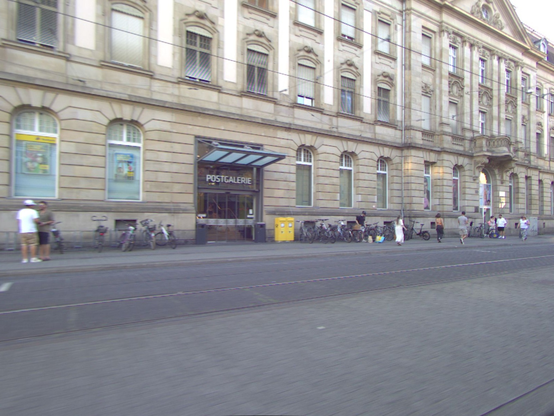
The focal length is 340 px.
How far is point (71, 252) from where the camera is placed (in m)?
11.8

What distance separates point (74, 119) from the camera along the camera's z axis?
13899 millimetres

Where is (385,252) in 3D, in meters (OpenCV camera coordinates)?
(4.40, 1.74, 14.01)

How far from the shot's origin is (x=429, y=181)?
86.3ft

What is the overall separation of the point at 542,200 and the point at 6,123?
150ft

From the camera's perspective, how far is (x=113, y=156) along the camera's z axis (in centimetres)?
1520

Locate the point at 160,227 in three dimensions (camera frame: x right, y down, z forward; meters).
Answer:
(-5.09, 0.83, 14.64)

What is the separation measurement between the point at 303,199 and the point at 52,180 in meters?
13.2

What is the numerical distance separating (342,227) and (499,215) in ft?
61.3

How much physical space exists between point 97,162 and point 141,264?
732cm

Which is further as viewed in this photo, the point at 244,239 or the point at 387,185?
the point at 387,185

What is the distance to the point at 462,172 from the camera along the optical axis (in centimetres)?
2767

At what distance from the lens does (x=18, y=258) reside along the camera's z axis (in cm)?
1003

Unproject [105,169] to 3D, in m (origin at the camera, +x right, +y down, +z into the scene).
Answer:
(-7.70, -1.66, 15.06)

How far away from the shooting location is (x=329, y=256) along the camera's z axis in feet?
40.9

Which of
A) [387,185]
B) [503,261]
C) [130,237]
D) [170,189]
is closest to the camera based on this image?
[503,261]

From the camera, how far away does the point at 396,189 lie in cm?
2480

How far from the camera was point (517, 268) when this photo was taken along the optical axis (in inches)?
383

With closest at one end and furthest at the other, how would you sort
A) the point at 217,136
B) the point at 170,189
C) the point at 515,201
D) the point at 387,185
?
1. the point at 170,189
2. the point at 217,136
3. the point at 387,185
4. the point at 515,201

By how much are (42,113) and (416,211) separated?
895 inches

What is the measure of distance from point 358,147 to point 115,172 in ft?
48.9

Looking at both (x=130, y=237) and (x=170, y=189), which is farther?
(x=170, y=189)

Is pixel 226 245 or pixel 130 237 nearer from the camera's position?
pixel 130 237
